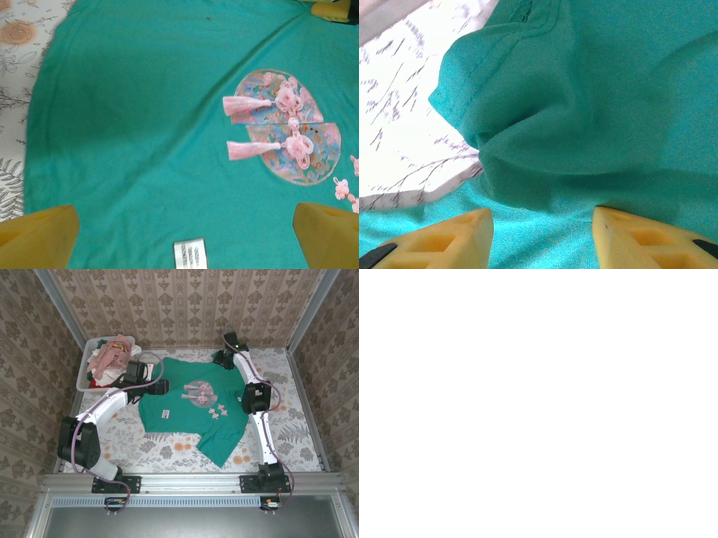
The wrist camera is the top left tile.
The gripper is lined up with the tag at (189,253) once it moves 6 mm to the right and 133 mm down.
